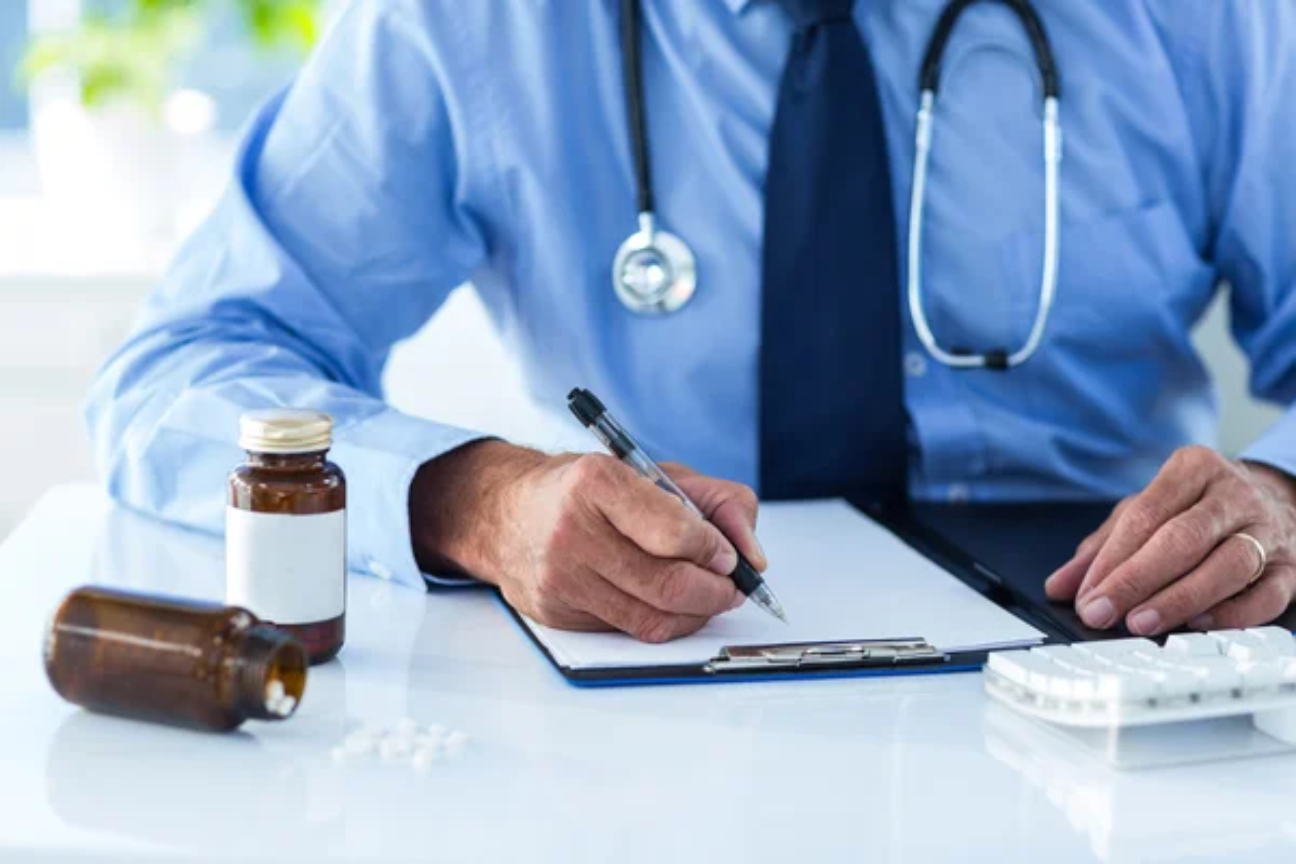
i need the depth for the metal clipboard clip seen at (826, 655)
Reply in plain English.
1.02 meters from the camera.
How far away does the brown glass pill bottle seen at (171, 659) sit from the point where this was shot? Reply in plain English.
Around 0.93 meters.
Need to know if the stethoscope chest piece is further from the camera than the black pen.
yep
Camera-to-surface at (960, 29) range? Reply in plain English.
The surface at (960, 29) sits about 1.41 meters away.
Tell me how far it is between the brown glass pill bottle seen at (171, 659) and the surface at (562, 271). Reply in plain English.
Roughly 0.52 meters.
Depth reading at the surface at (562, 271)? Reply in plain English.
1.40 meters from the camera.
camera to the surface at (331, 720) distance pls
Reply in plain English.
The camera is 0.97 meters from the surface at (331, 720).
